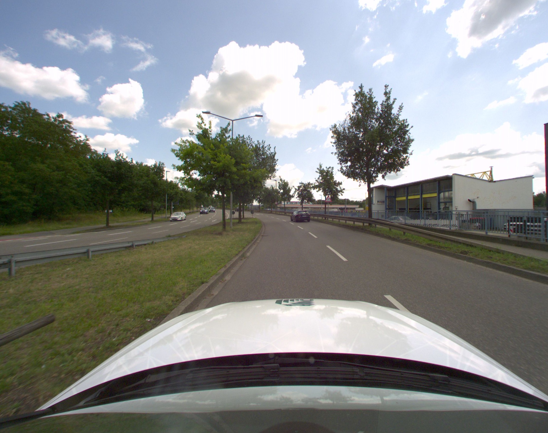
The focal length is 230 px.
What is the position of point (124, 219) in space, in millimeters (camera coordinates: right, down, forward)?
(-23541, 394, 39292)

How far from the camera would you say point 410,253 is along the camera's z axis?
722cm

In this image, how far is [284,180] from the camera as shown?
53.6 meters

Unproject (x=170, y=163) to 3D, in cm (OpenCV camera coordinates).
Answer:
(-608, -312, 1435)

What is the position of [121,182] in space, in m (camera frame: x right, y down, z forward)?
(-16.59, -3.70, 27.02)

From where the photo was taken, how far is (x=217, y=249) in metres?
8.67

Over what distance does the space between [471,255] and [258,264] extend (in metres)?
5.93

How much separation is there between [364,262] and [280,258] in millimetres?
2508

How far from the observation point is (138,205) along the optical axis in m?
53.7

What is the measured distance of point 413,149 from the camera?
13.6 m

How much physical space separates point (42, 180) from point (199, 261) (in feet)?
105

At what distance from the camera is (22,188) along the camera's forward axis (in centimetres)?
2646

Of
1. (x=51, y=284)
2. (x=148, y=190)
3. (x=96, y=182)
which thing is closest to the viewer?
(x=51, y=284)

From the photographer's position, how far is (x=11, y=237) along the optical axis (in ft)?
67.0

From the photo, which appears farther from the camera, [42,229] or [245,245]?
[42,229]

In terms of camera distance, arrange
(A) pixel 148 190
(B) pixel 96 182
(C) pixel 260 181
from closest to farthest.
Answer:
1. (C) pixel 260 181
2. (B) pixel 96 182
3. (A) pixel 148 190

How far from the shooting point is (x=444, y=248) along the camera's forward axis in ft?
23.6

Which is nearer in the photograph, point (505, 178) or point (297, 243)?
point (297, 243)

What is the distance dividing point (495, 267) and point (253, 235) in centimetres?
981

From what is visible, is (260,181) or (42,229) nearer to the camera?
(260,181)

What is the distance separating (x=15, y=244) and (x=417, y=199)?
153 feet

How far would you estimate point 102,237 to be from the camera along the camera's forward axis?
1662 centimetres

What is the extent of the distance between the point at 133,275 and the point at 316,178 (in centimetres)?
2539
